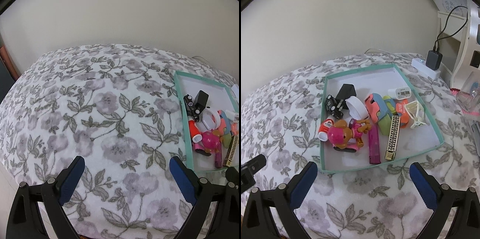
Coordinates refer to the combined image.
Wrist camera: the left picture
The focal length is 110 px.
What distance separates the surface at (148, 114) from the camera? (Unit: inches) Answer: About 10.2 in.
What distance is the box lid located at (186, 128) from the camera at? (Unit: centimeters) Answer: About 21.1 cm.
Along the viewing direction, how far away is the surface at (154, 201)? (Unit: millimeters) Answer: About 161 mm.
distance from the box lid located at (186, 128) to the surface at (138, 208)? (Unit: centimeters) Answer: About 19.0 cm.
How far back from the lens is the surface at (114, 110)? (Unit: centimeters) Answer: About 27.1 cm.
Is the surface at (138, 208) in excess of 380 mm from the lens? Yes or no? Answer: No.
